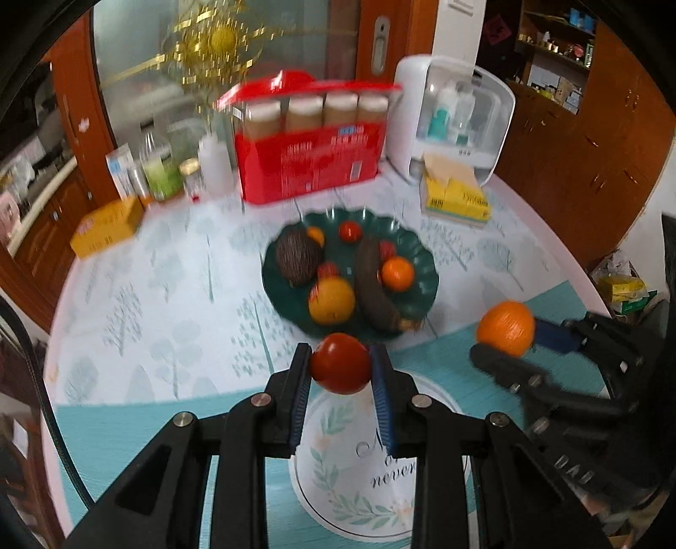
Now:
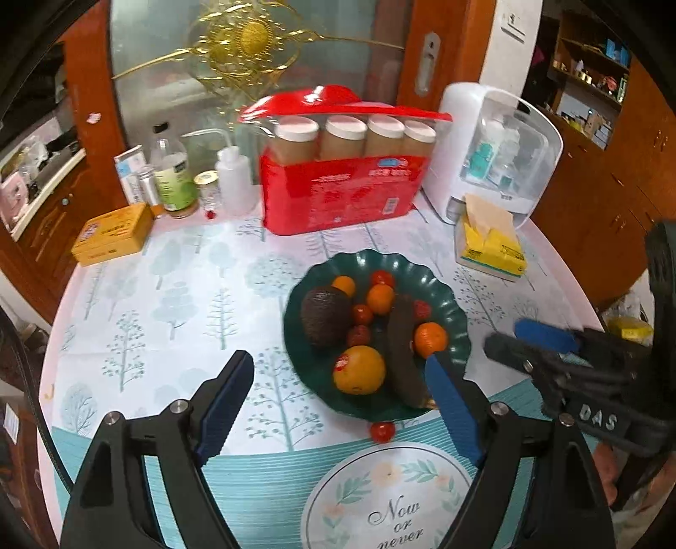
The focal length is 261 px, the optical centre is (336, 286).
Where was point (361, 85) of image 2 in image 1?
[321, 72]
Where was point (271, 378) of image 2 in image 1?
[255, 321]
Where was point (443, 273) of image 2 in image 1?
[409, 222]
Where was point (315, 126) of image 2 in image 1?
[278, 105]
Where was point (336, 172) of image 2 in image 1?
[301, 143]
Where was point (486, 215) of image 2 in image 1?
[445, 168]
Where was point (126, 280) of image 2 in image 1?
[123, 262]
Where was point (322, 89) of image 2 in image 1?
[283, 75]
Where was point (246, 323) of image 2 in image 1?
[231, 278]
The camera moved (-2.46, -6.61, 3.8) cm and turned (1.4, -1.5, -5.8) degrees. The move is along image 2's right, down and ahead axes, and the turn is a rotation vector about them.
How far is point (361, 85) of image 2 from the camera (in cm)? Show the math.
Match in image 1: (321, 72)
Lens distortion: too large to triangulate
Depth ≈ 43.9 cm
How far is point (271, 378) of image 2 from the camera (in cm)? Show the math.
Match in image 1: (255, 321)
Lens distortion: too large to triangulate
Depth ≈ 28.3 cm
